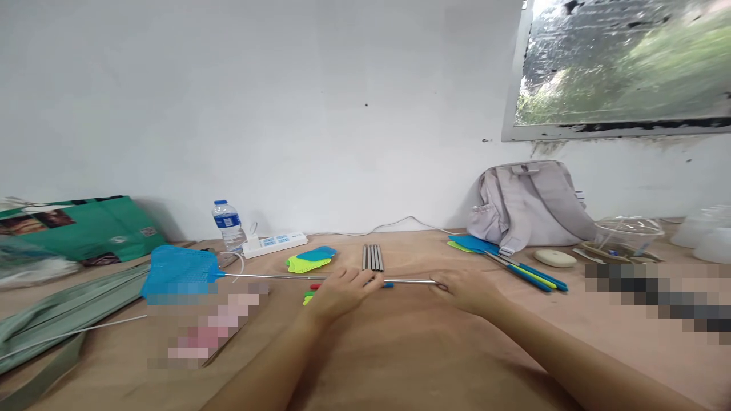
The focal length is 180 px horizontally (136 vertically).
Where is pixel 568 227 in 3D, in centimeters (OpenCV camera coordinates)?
(61.2, 8.4, 56.3)

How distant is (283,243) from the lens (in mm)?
633

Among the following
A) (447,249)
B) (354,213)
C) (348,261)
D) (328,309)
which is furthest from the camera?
(354,213)

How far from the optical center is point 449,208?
28.31 inches

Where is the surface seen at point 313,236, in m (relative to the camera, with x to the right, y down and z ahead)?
(-0.231, 0.155, 0.730)

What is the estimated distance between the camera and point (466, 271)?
296mm

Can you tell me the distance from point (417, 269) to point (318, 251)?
30.9cm

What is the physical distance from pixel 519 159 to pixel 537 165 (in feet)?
0.274

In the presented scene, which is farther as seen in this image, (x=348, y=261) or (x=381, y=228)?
(x=381, y=228)

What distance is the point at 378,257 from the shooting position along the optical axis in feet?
1.765

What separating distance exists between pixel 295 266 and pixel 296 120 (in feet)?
1.951

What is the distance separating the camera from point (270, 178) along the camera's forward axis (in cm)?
65.5

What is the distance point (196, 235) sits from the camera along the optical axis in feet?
2.578

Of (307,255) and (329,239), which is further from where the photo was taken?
(329,239)

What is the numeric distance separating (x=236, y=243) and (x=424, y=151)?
783mm

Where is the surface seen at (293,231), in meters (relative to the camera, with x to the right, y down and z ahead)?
(-0.311, 0.130, 0.734)

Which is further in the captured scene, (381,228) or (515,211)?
(381,228)

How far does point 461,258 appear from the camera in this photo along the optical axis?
0.512 metres

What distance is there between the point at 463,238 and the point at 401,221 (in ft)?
0.753

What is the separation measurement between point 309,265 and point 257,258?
195 mm

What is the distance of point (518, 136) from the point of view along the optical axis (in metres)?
0.697

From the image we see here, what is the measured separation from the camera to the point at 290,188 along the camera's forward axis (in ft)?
2.163

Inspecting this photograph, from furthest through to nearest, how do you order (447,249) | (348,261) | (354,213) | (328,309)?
(354,213), (447,249), (348,261), (328,309)
